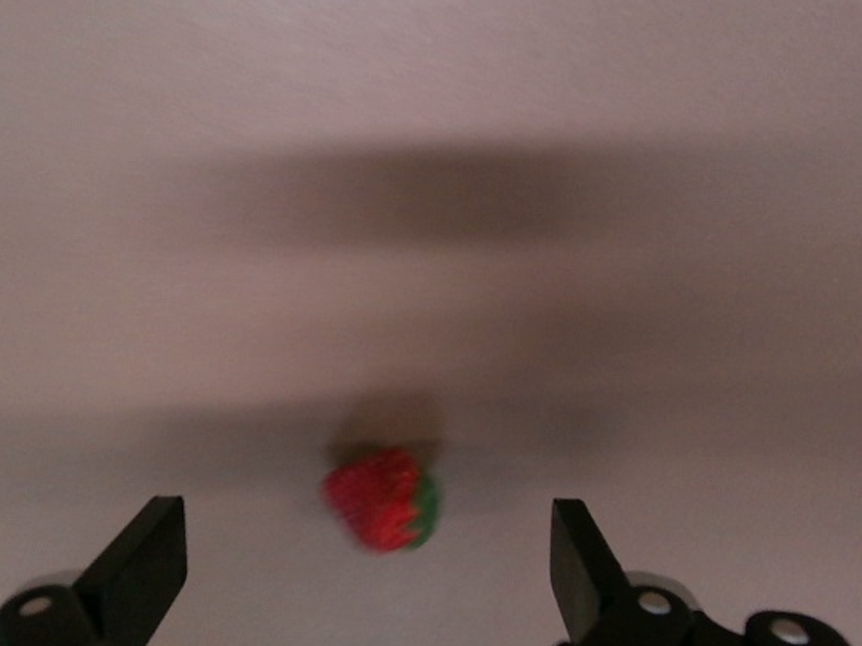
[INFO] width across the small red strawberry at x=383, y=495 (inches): 1.2
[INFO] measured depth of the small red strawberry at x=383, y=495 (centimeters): 19.3
